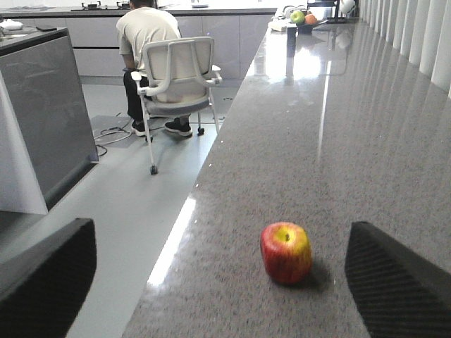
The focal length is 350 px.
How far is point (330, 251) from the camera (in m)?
0.52
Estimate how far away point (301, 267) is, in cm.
44.4
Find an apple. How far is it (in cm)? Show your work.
Position in the image: (285, 252)
Endpoints: (281, 222), (292, 284)
Span in pixels = sqrt((292 - 281)^2 + (284 - 222)^2) = 63 px
Actual span: about 8.1 cm
Depth = focal length * actual span / span in pixels = 350 * 8.1 / 63 = 45.0 cm
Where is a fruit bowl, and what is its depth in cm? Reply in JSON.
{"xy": [304, 17], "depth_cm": 217.9}
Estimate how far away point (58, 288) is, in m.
0.10
